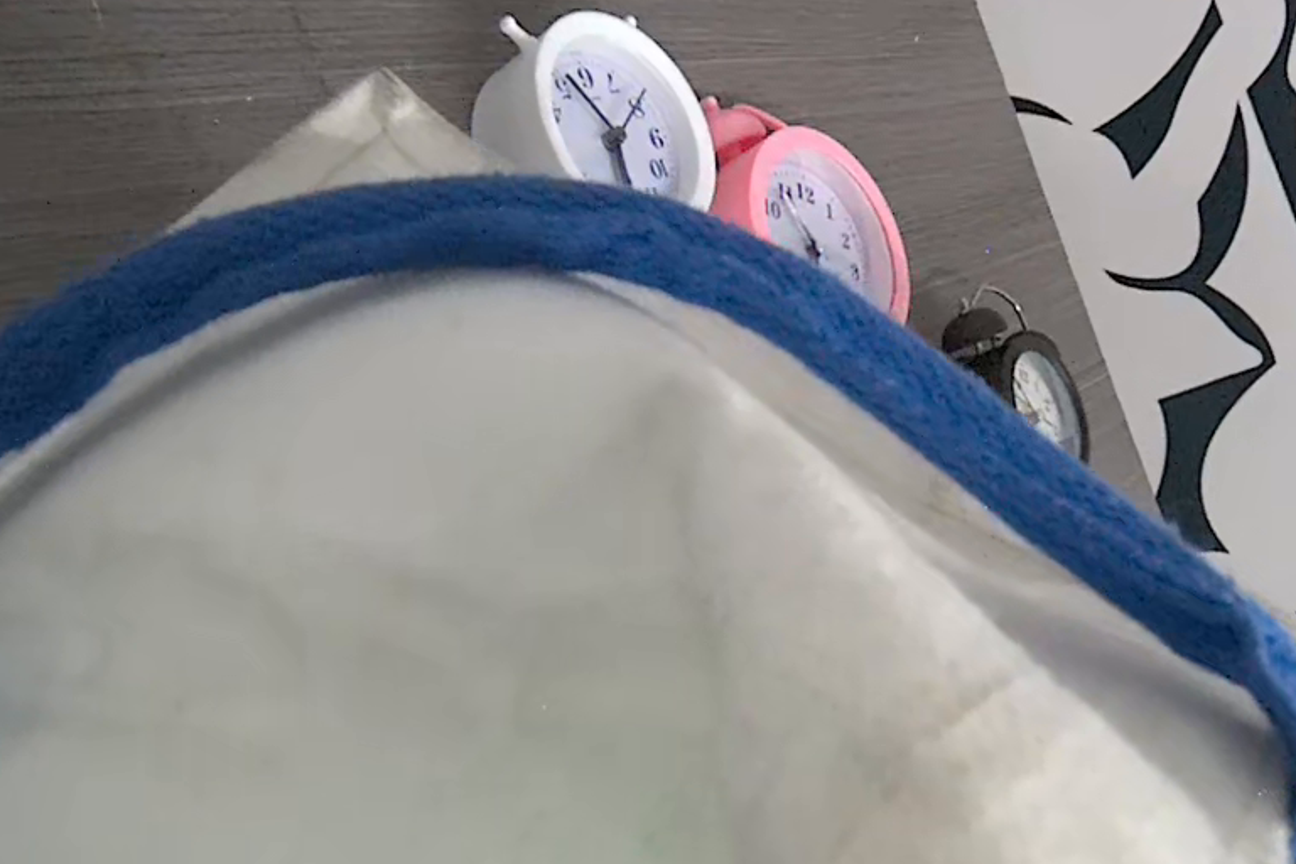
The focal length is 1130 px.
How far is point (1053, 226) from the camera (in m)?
0.78
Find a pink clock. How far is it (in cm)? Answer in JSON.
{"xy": [802, 191], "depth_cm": 50.6}
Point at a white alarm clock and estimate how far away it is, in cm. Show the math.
Position in the image: (588, 107)
Endpoints: (494, 75), (706, 123)
Size in pixels = √((706 − 494)² + (123 − 75)²) = 217 px
True size ≈ 8.6 cm
Depth = focal length × true size / size in pixels = 1130 × 8.6 / 217 = 44.8 cm
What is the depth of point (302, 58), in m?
0.39
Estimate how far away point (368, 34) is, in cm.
41.0
